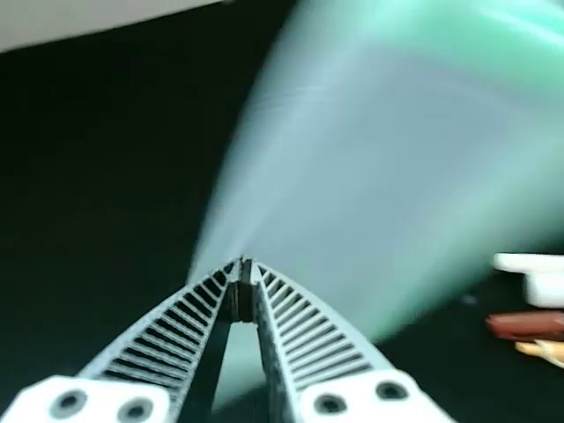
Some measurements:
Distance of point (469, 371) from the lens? About 221 mm from the camera.
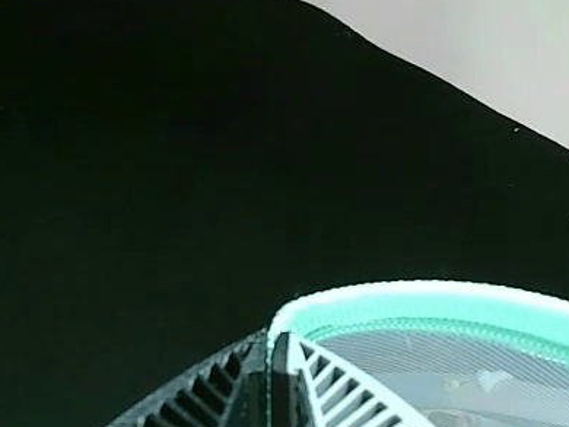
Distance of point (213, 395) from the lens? About 113 mm from the camera.
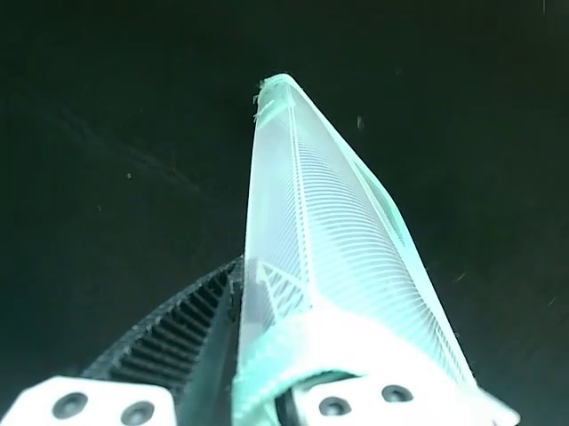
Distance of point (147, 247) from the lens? About 252 mm from the camera.
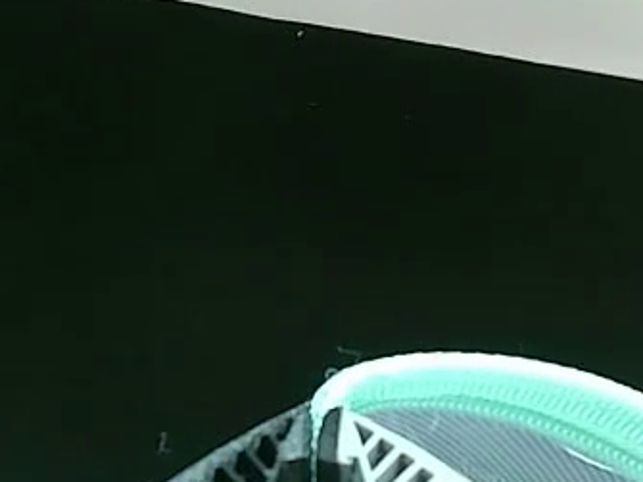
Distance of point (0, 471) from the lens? About 273 mm from the camera.
